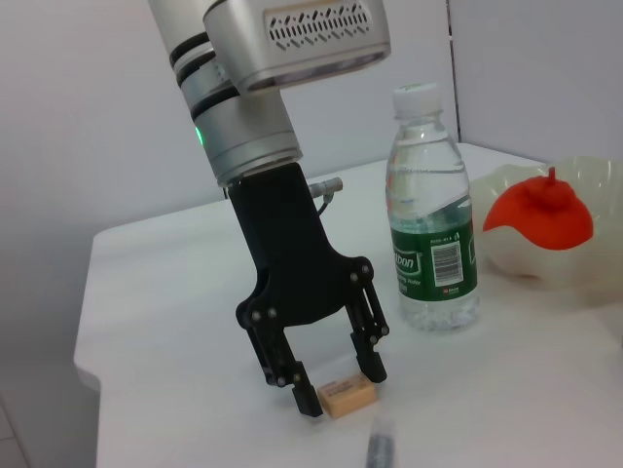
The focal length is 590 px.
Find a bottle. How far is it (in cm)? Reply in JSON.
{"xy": [428, 224], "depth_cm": 40.6}
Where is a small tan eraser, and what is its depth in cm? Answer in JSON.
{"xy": [348, 395], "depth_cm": 36.7}
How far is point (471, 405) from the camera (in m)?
0.354
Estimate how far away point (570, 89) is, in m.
0.716
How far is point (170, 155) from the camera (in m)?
0.878
